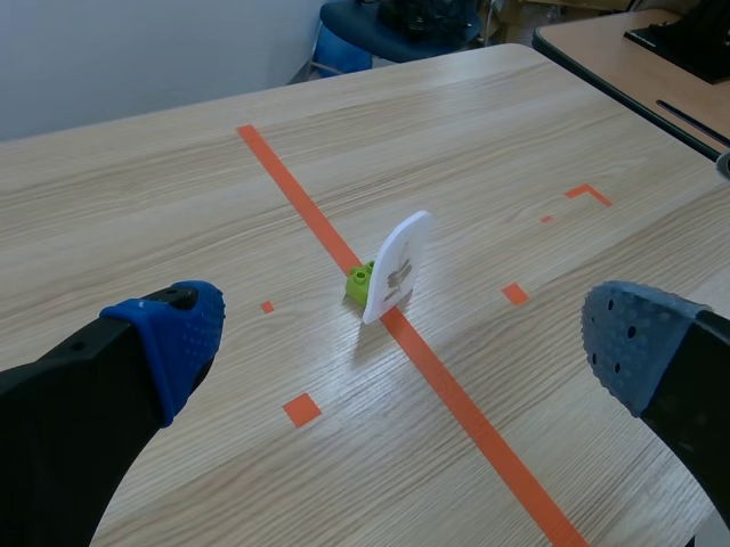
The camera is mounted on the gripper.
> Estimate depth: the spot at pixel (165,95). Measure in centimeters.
122.7 cm
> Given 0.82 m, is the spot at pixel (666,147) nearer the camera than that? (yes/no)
yes
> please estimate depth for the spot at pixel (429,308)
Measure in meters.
0.380 m
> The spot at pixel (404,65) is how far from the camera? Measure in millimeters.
628 mm
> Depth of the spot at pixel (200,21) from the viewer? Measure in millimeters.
1183 mm
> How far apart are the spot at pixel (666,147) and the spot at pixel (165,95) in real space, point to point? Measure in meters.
1.197 m
